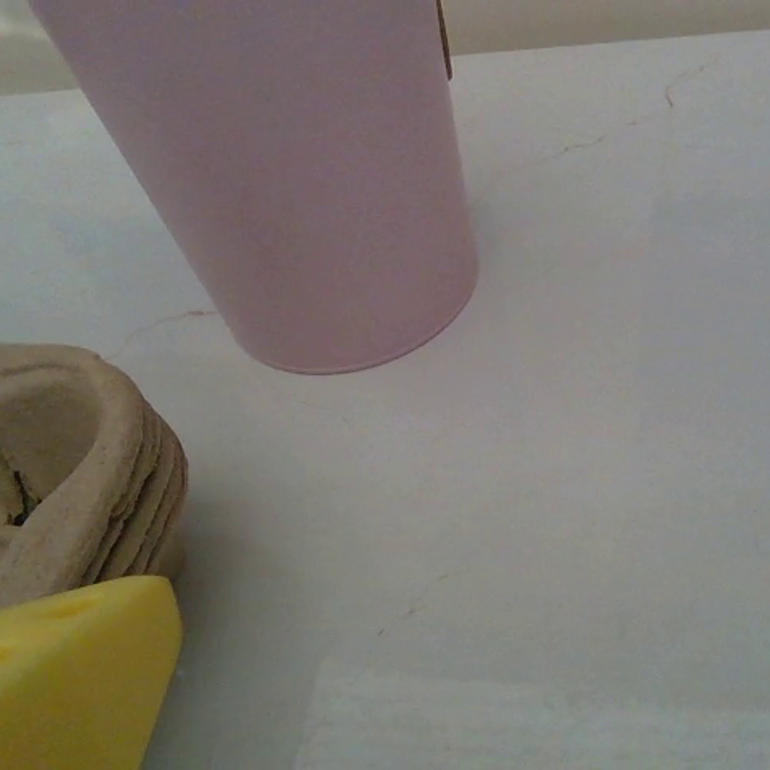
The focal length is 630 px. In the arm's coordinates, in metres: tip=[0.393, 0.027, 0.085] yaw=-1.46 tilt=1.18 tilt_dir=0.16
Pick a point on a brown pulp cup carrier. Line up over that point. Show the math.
Brown pulp cup carrier: at (79, 469)
Going straight down, the gripper lands at: (522, 725)
Error right in the picture ≈ -0.088 m
Error up in the picture ≈ 0.037 m
Picture right, in the arm's axes = (cos(yaw), sin(yaw)) = (cos(-1.46), sin(-1.46)) = (0.111, -0.994)
Picture up, in the arm's axes = (-sin(yaw), cos(yaw)) = (0.994, 0.111)
Move = error right × picture right + error up × picture up = -0.088 × (0.111, -0.994) + 0.037 × (0.994, 0.111) = (0.027, 0.092) m
New position = tip + move = (0.393, 0.027) + (0.027, 0.092) = (0.420, 0.119) m
Length of the move = √(0.027² + 0.092²) = 0.096 m
Lined up to begin with (within 0.02 m)? 0.096 ≥ 0.02, so no
